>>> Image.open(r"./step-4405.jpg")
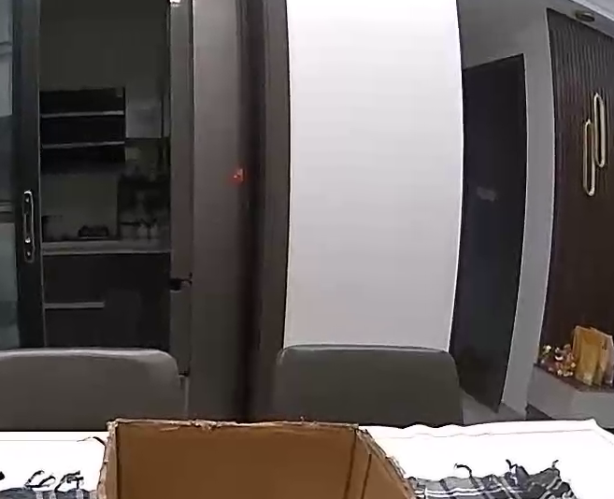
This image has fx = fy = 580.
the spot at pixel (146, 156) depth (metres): 3.72
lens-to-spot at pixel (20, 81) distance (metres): 1.52
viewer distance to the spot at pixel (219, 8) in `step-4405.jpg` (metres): 1.83
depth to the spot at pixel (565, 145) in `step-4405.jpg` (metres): 2.89
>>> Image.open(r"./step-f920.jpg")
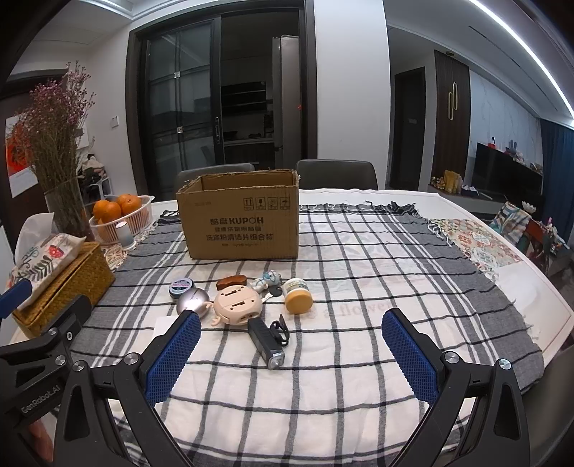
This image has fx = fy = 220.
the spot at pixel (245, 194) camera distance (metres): 0.37
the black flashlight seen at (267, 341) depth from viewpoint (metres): 0.25
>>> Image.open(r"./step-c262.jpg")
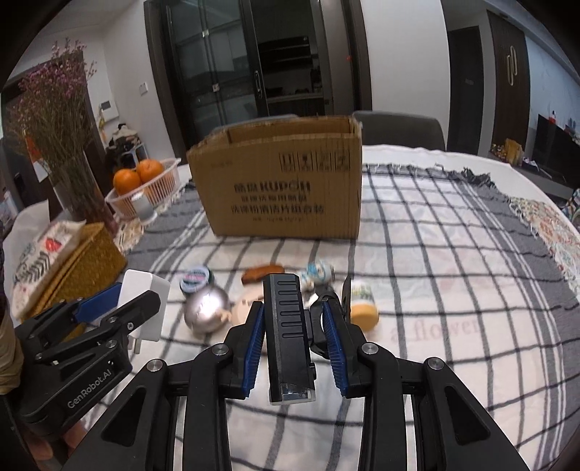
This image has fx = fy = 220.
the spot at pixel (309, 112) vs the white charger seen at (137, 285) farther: spot at pixel (309, 112)
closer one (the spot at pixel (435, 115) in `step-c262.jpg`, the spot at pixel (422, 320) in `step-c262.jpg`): spot at pixel (422, 320) in `step-c262.jpg`
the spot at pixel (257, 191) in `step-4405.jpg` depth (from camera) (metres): 1.76
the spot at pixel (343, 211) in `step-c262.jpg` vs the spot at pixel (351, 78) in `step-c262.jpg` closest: spot at pixel (343, 211) in `step-c262.jpg`
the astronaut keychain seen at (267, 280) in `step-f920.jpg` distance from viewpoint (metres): 0.36
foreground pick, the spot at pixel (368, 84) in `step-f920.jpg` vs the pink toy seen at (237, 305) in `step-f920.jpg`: pink toy seen at (237, 305) in `step-f920.jpg`
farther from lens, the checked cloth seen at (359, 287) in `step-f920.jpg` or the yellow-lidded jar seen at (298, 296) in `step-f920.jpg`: checked cloth
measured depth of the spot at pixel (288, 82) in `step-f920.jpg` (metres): 1.45
